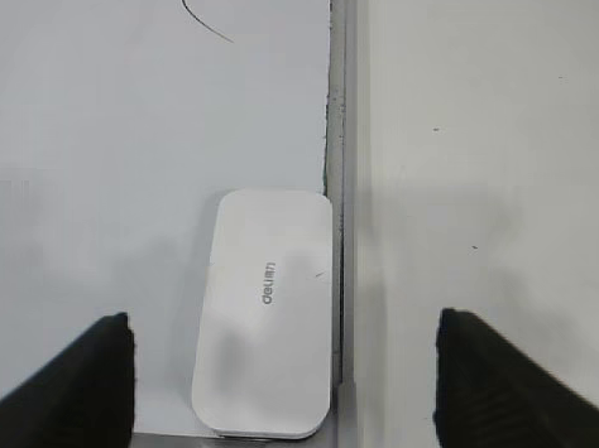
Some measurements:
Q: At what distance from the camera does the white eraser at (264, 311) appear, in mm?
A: The camera sees the white eraser at (264, 311) at a depth of 291 mm.
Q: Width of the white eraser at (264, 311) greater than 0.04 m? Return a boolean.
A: true
